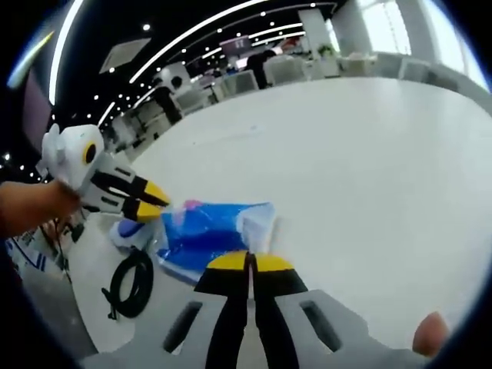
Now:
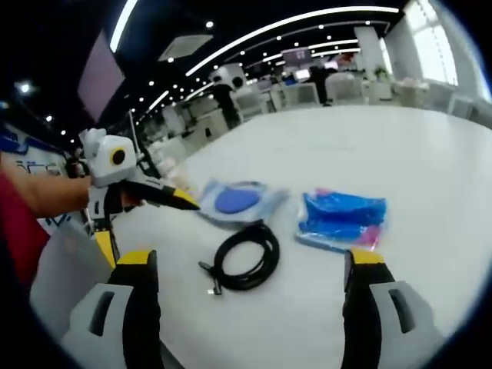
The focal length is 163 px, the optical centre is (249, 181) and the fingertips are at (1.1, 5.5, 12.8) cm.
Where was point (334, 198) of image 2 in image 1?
[204, 213]
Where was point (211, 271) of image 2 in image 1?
[108, 297]
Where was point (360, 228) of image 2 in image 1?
[212, 255]
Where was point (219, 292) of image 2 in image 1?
[114, 317]
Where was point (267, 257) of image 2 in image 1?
[143, 283]
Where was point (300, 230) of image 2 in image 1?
[160, 257]
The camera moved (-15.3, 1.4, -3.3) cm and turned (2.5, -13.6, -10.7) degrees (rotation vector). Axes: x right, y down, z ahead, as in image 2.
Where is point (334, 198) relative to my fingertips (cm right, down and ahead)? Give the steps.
In image 1: (204, 213)
Lens distortion: too large to triangulate
Depth ~ 23.3 cm
Right of the camera ~ 13.5 cm
Down from the camera ~ 2.7 cm
From the fingertips = (right, down, depth) - fingertips = (13.5, 2.7, 23.3) - (1.1, 5.5, 12.8) = (12.4, -2.8, 10.5) cm
Would closing now pinch that exact spot? no
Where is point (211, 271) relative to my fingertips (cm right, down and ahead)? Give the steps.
In image 1: (108, 297)
Lens distortion: too large to triangulate
Depth ~ 20.1 cm
Right of the camera ~ -5.4 cm
Down from the camera ~ 12.8 cm
From the fingertips = (right, down, depth) - fingertips = (-5.4, 12.8, 20.1) - (1.1, 5.5, 12.8) = (-6.5, 7.3, 7.3) cm
Would closing now pinch that exact spot? no
